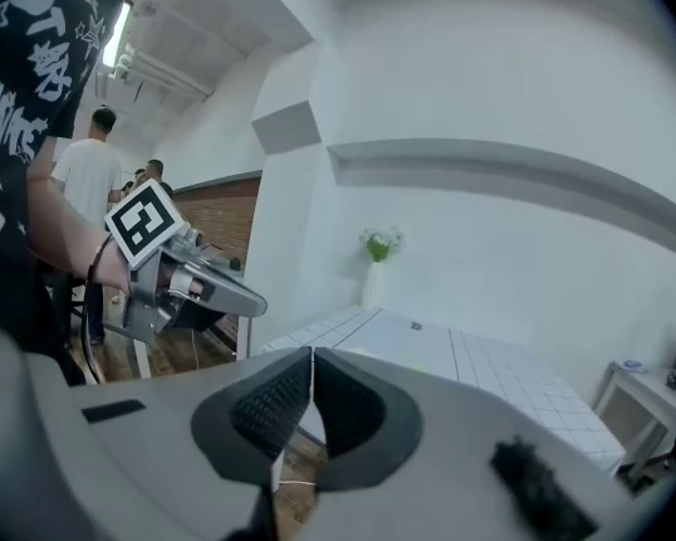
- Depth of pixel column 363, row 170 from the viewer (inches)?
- 28.8 in
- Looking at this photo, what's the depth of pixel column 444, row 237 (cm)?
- 63.5 cm
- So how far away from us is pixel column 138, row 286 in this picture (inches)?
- 4.6 in
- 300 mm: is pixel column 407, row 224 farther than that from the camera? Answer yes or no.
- yes
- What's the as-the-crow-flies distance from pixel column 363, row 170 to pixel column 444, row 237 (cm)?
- 41.5 cm
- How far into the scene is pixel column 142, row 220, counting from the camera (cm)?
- 12.4 cm
